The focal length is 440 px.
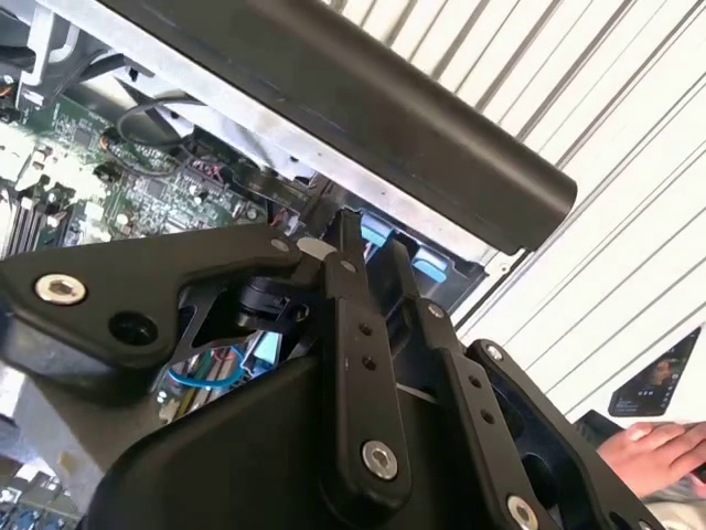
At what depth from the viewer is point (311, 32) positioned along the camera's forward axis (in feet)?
0.48

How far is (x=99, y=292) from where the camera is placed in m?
0.07

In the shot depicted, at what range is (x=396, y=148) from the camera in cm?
16.2

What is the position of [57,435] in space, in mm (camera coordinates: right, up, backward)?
(-43, -25, -63)

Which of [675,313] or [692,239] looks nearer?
[692,239]

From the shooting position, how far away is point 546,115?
30.5 cm

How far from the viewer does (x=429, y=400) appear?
9.3 centimetres

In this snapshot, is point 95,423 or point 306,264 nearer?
point 95,423

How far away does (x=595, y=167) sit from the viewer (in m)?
0.32

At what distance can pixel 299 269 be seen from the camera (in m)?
0.11

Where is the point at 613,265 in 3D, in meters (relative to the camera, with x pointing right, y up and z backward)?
(0.220, -0.002, -0.363)

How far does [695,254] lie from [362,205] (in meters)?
0.32

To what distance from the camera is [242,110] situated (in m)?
0.16

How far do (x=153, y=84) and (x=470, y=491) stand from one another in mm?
233

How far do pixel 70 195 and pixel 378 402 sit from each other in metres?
0.36

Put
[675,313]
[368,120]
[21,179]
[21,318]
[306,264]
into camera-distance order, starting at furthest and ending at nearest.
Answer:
[675,313]
[21,179]
[368,120]
[306,264]
[21,318]

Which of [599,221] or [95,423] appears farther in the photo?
[599,221]

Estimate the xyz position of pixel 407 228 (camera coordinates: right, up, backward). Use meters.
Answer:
(0.025, 0.015, -0.193)

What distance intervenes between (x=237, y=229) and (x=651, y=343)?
437mm

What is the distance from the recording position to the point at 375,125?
6.23 inches

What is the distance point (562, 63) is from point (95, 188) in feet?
1.15

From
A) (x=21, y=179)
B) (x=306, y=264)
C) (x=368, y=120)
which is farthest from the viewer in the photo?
(x=21, y=179)

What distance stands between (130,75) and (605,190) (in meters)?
0.33
